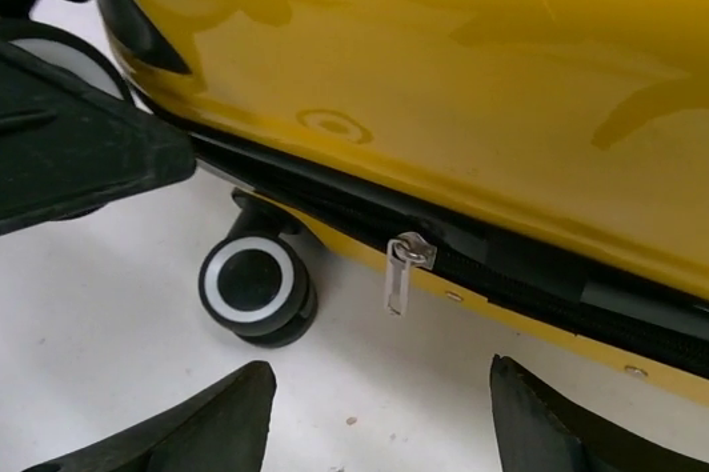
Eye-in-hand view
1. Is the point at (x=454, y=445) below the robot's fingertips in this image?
yes
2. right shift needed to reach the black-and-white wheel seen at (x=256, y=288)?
no
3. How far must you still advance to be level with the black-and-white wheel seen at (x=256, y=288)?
~9.8 centimetres
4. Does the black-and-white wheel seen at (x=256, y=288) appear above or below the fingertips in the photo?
above
